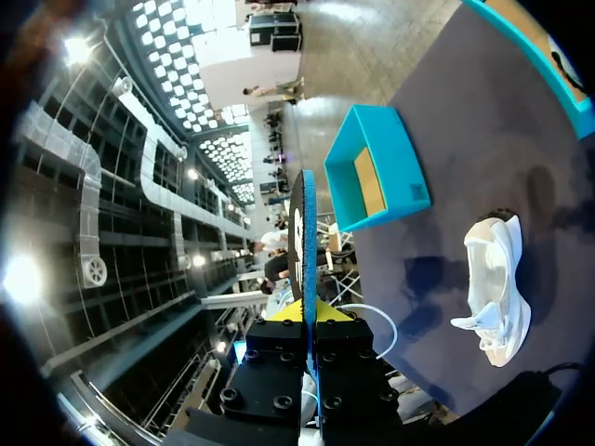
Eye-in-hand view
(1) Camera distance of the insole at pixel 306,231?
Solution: 0.09 m
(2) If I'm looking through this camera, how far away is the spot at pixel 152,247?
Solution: 4.16 m
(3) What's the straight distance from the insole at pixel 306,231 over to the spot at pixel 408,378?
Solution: 0.84 m
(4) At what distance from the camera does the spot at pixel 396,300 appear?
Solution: 0.64 m
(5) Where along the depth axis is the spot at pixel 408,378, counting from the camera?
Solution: 0.53 m
